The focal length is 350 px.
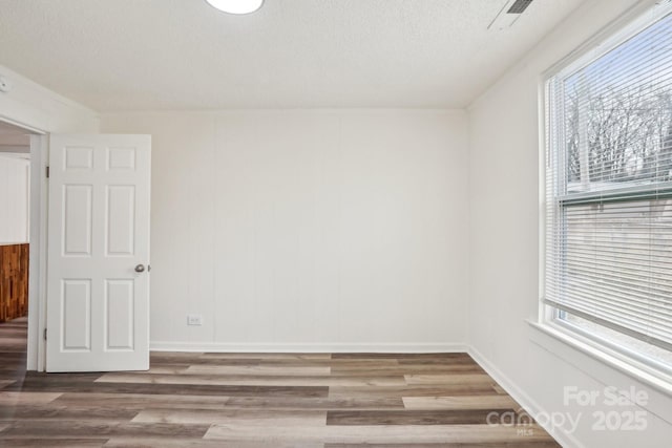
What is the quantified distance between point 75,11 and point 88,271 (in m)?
2.15

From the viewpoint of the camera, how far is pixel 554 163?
225cm

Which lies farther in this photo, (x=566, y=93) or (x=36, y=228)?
(x=36, y=228)

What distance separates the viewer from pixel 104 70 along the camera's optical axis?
8.91 feet

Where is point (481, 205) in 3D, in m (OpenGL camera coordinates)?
(1.37, 0.18, -3.31)

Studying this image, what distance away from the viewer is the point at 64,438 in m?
2.18

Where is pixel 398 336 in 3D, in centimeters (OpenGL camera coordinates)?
(64, -116, -362)

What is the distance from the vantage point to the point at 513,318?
2.70 metres

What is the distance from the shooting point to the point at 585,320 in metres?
2.05

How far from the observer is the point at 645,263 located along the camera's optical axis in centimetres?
160

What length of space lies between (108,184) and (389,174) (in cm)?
265

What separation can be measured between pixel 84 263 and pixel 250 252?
1457 mm

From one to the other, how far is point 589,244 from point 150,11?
109 inches

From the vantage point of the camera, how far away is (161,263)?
12.0 ft

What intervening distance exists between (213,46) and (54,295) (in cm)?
263

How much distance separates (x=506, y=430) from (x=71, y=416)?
9.57 ft

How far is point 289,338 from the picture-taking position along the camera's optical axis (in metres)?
3.63

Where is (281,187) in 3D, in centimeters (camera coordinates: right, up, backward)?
(-56, 38, -364)

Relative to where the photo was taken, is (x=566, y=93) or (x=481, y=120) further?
(x=481, y=120)

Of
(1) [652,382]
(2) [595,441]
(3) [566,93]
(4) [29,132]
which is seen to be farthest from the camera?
(4) [29,132]

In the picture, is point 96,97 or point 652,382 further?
point 96,97

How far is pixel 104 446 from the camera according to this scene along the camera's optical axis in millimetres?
2096

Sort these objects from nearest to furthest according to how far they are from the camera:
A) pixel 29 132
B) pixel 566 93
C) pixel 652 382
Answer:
pixel 652 382 < pixel 566 93 < pixel 29 132
